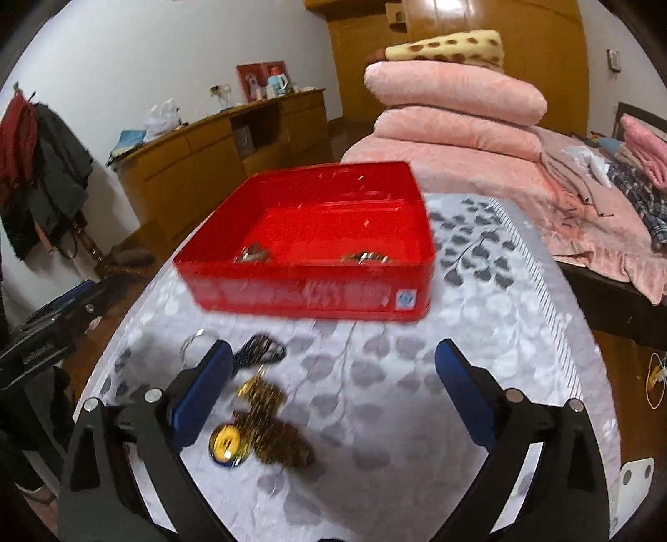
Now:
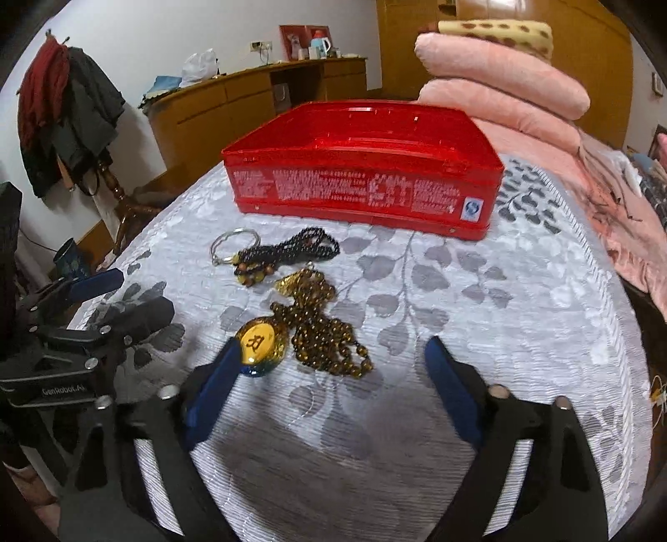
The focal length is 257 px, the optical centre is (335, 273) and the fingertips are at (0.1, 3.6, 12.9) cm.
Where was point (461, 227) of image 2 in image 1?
[399, 313]
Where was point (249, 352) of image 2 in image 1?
[222, 452]
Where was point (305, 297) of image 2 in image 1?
[258, 405]
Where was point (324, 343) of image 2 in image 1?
[277, 442]
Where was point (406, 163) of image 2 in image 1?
[335, 271]
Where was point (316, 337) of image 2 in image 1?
[271, 438]
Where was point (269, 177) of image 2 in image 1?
[218, 286]
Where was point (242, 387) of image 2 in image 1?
[221, 476]
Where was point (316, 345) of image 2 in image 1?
[272, 444]
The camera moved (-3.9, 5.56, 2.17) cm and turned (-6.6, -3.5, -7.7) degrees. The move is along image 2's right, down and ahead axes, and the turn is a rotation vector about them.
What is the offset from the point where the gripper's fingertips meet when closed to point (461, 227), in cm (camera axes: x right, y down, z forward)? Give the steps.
Match in image 1: (399, 313)
Lens distortion: too large to triangulate
Estimated depth: about 18.8 cm
Right of the camera: about 10.2 cm
Down from the camera: about -3.7 cm
From the fingertips = (right, down, depth) - fingertips = (10.2, -3.7, 18.8) - (0.1, 3.6, 12.9) = (10.1, -7.3, 5.9) cm
Between the fingers? no
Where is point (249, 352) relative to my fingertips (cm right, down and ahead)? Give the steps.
Match in image 1: (222, 452)
Lens distortion: too large to triangulate
Estimated depth: about 13.6 cm
Right of the camera: about -4.9 cm
Down from the camera: about 4.6 cm
From the fingertips = (right, down, depth) - fingertips = (-4.9, 4.6, 13.6) - (0.1, 3.6, 12.9) = (-5.0, 1.0, 0.7) cm
Between the fingers? maybe
